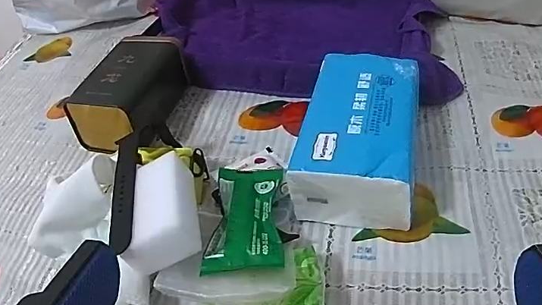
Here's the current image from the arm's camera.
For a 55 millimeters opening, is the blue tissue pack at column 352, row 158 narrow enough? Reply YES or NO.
NO
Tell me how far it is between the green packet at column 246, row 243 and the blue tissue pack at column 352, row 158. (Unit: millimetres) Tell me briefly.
Approximately 94 millimeters.
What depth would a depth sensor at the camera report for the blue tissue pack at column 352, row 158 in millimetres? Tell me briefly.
Somewhere near 325 millimeters.
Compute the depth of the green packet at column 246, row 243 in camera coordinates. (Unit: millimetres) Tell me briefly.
The camera is 299 millimeters from the green packet at column 246, row 243.
